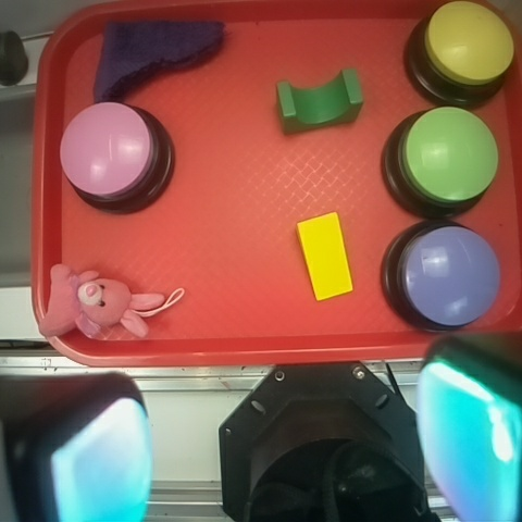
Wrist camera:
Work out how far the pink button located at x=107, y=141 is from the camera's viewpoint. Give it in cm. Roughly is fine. 26 centimetres from the camera.
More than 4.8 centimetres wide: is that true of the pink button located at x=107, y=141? yes
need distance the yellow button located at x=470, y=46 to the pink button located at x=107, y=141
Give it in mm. Straight line: 285 millimetres.
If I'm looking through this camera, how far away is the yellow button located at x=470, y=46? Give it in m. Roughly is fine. Its depth is about 0.26 metres.
